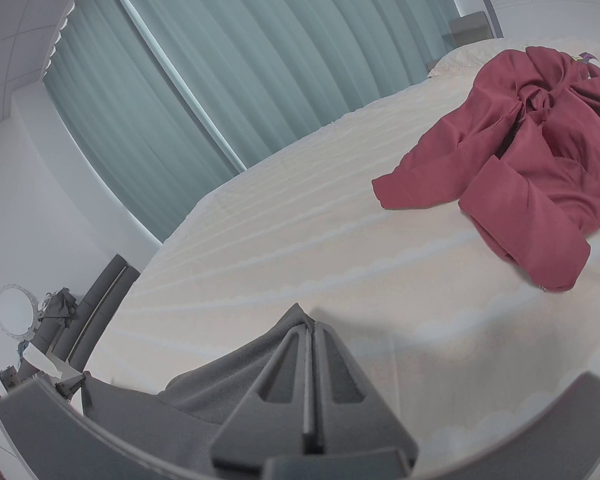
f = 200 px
<question>In terms of depth, which comes first from the camera: the spot at pixel (x=437, y=74) or the spot at pixel (x=308, y=126)? Answer in JSON.</question>
<answer>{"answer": "spot at pixel (x=437, y=74)"}</answer>
<question>Give me the range from the camera to the spot at pixel (x=399, y=133). Give it in millimetres. Answer in JSON.</question>
<answer>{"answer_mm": 383}</answer>
<question>Estimate the distance between the camera and the spot at pixel (x=142, y=216). Give it in millimetres. Answer in JSON.</question>
<answer>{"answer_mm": 1915}</answer>
<question>Guess how far the spot at pixel (x=201, y=152) is from the lens. Give it in millimetres. Answer in JSON.</question>
<answer>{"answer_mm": 1367}</answer>
<question>The spot at pixel (x=168, y=343) is how far from the camera? Give it in millimetres. Answer in JSON.</question>
<answer>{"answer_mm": 296}</answer>
